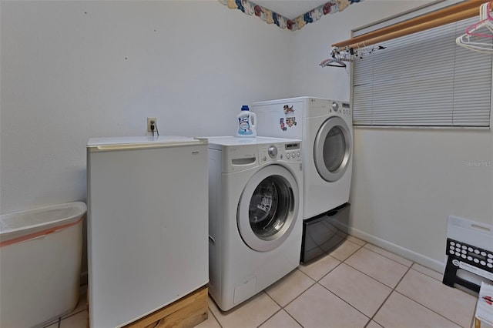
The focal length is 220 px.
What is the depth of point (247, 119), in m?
1.79
